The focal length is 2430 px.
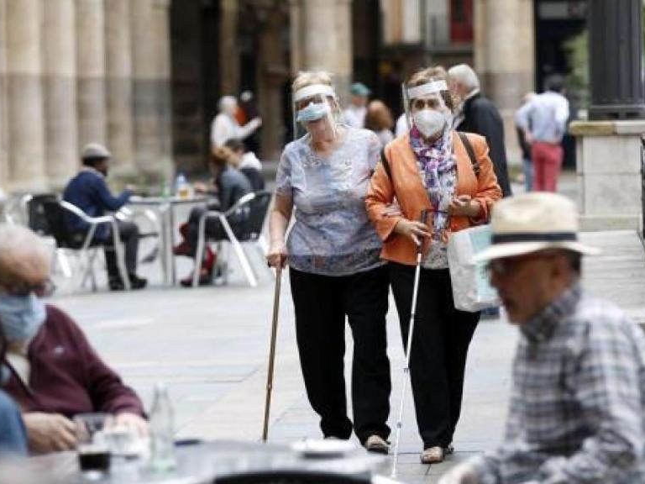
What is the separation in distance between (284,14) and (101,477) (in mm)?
54894

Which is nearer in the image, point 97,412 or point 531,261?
point 531,261

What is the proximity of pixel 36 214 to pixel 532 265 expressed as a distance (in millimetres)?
17893

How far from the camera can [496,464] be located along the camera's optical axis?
6.02 meters

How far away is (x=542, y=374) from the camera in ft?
19.3

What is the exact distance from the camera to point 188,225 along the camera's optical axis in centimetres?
2186

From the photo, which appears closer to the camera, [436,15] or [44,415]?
[44,415]

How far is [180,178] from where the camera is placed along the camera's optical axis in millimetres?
24392

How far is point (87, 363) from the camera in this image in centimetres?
708

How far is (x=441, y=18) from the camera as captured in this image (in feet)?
211

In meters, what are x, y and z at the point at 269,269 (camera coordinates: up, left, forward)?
(-0.27, 0.52, 23.78)

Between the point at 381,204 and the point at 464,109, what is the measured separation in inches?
212

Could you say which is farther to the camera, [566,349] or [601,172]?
[601,172]

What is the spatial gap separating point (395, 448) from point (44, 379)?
328 centimetres

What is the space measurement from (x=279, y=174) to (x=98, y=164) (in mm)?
11267

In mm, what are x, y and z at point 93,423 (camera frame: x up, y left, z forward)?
(-508, 640, 6794)

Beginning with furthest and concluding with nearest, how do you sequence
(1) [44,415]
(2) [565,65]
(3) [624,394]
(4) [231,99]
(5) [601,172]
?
(2) [565,65]
(4) [231,99]
(5) [601,172]
(1) [44,415]
(3) [624,394]

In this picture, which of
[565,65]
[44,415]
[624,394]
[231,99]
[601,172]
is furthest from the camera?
[565,65]

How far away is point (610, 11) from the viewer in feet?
64.1

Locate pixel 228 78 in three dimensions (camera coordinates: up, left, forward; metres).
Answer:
(3.85, 2.23, 57.25)

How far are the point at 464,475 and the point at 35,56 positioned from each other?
31502mm

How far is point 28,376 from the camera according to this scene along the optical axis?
6993 millimetres

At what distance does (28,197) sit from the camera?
24316 millimetres
